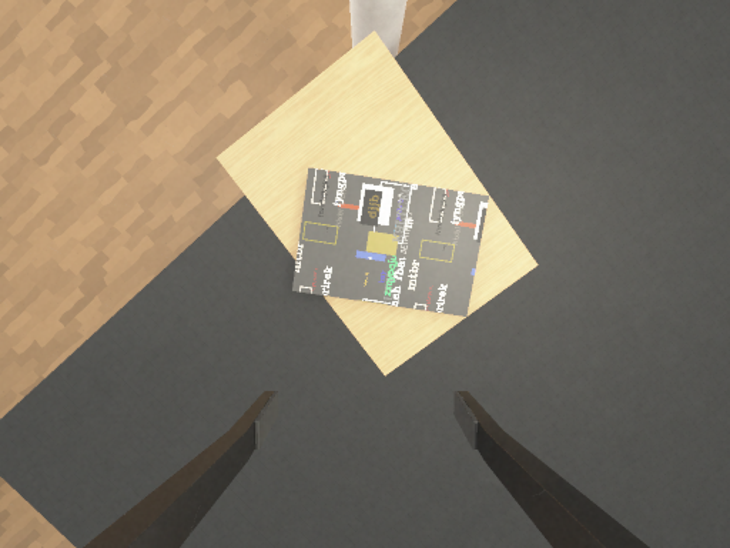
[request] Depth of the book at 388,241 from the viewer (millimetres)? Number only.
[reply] 402
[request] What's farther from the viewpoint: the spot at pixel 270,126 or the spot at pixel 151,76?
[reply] spot at pixel 151,76
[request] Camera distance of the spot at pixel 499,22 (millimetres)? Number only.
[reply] 395
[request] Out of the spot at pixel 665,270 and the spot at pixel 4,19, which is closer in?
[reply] spot at pixel 665,270
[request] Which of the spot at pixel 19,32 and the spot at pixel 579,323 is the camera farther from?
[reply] spot at pixel 19,32
